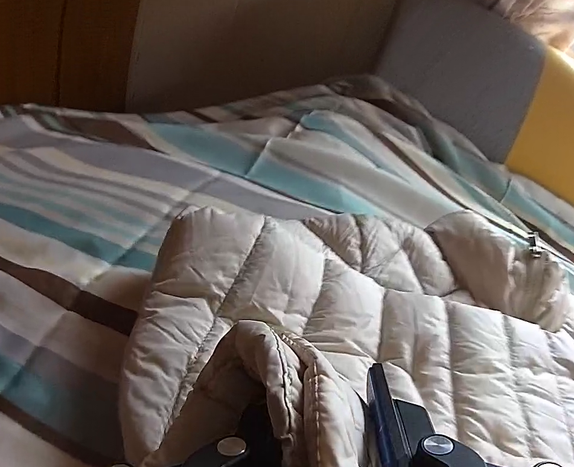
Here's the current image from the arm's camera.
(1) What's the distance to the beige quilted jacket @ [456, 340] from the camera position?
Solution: The beige quilted jacket @ [456, 340] sits about 20.6 centimeters away.
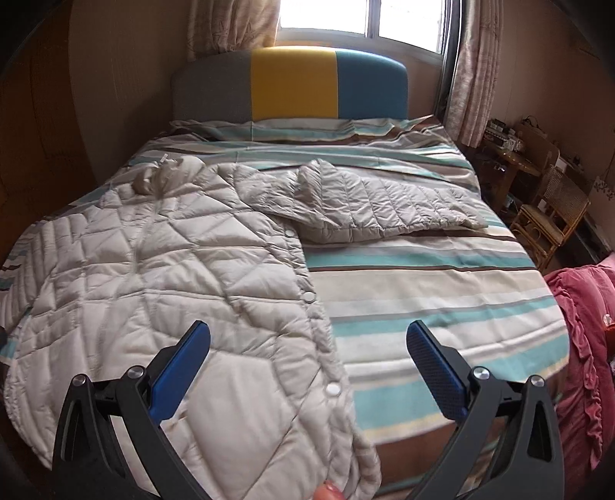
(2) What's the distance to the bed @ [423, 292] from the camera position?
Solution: The bed @ [423, 292] sits about 29.9 centimeters away.
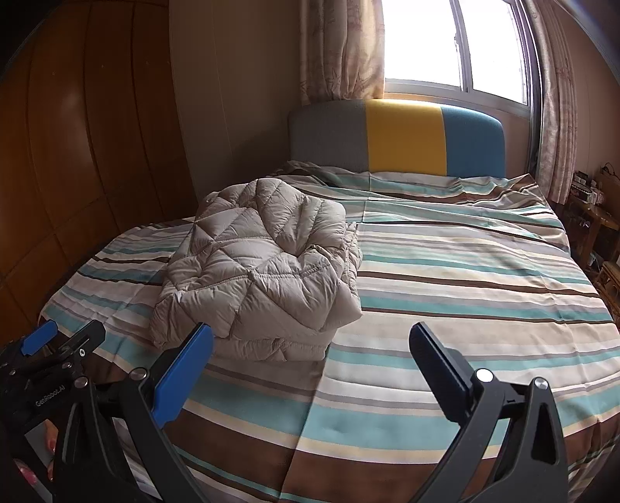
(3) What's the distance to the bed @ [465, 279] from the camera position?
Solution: The bed @ [465, 279] sits about 37.6 centimeters away.
